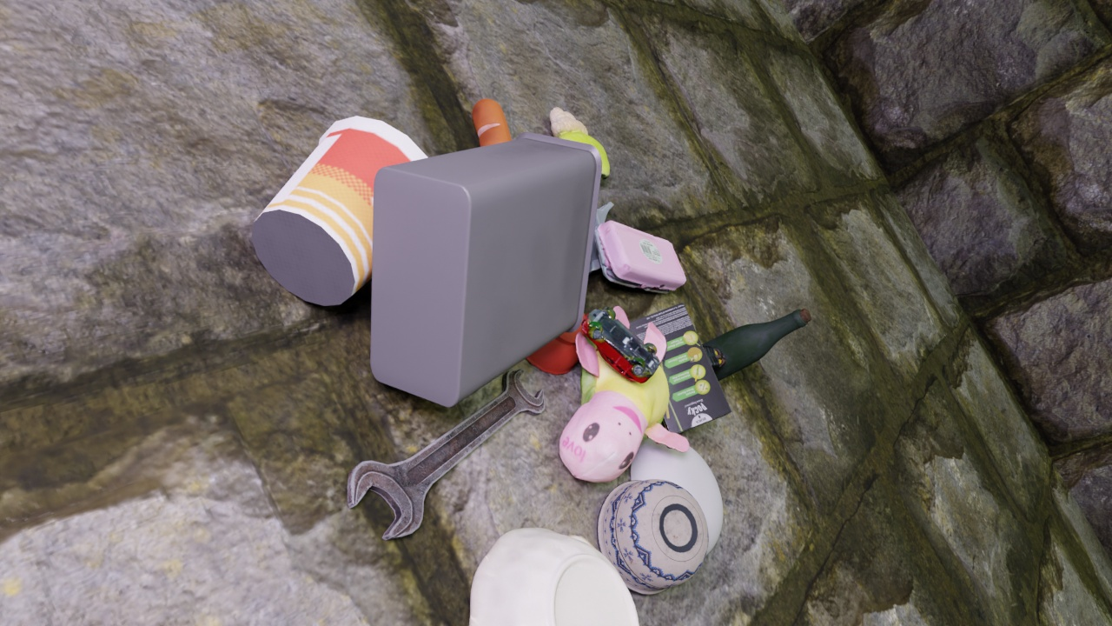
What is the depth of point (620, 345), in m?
0.795
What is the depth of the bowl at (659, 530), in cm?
80.5
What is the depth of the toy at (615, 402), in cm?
87.1
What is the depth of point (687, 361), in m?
0.975
